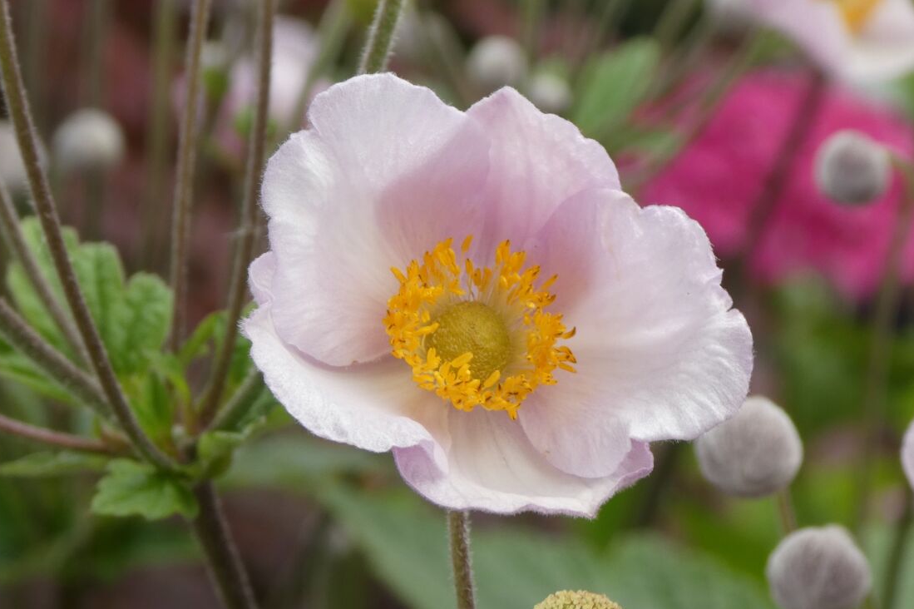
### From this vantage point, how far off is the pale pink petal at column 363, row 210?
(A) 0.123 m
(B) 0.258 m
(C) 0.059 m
B

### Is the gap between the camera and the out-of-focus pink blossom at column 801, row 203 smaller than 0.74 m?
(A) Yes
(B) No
A

